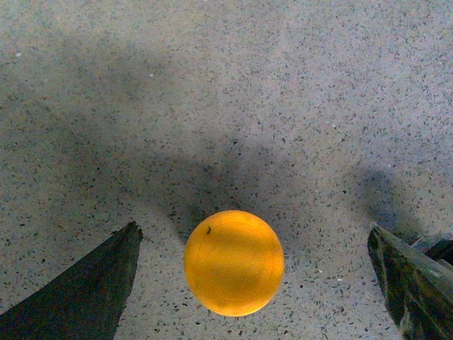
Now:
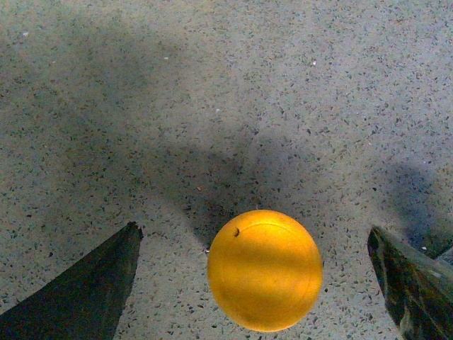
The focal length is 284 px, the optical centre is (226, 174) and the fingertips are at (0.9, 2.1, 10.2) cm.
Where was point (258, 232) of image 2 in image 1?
[227, 229]
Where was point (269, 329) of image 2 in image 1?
[238, 313]
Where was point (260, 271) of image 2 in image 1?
[230, 263]
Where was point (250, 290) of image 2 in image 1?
[220, 279]
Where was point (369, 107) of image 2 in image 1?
[339, 117]
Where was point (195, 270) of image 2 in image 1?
[179, 271]
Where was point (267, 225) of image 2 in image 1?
[235, 223]
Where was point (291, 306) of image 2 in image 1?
[257, 292]
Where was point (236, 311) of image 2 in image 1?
[209, 298]
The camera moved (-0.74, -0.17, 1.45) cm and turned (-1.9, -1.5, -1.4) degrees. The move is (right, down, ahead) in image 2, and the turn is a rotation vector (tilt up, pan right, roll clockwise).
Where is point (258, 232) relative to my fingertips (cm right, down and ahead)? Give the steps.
In image 1: (227, 229)
Lens distortion: small
With the camera's turn undone = (227, 229) rotated by (1.9, 1.5, 1.4) degrees = (233, 219)
Parallax in x = 233 - 258 = -25 px
Pixels from centre = 233 - 226 = 7 px
Depth = (focal length * move right - pixels from centre * move ahead) / parallax = (284 * (-0.74) - 7 * 1.45) / (-25) = (-210.16 - 10.15) / (-25) = -220.31 / (-25) = 8.8 cm
Right of the camera = (x - centre x) * depth / focal length = (258 - 226) * 8.8 / 284 = 1.0 cm
Down from the camera = (y - centre y) * depth / focal length = (232 - 174) * 8.8 / 284 = 1.8 cm
From the fingertips = (right, down, depth) - fingertips = (1.0, 1.8, 8.8) - (0.9, 2.1, 10.2) = (0.1, -0.3, -1.4) cm
If I closed now, would that point be between the fingertips? yes
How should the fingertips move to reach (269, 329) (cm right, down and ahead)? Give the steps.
In image 1: (238, 313)
Lens distortion: small
With the camera's turn undone = (238, 313) rotated by (1.9, 1.5, 1.4) degrees = (242, 302)
Parallax in x = 242 - 269 = -27 px
Pixels from centre = 242 - 226 = 16 px
Depth = (focal length * move right - pixels from centre * move ahead) / parallax = (284 * (-0.74) - 16 * 1.45) / (-27) = (-210.16 - 23.2) / (-27) = -233.36 / (-27) = 8.6 cm
Right of the camera = (x - centre x) * depth / focal length = (269 - 226) * 8.6 / 284 = 1.3 cm
Down from the camera = (y - centre y) * depth / focal length = (329 - 174) * 8.6 / 284 = 4.7 cm
From the fingertips = (right, down, depth) - fingertips = (1.3, 4.7, 8.6) - (0.9, 2.1, 10.2) = (0.4, 2.6, -1.6) cm
If I closed now, would that point be between the fingertips? maybe
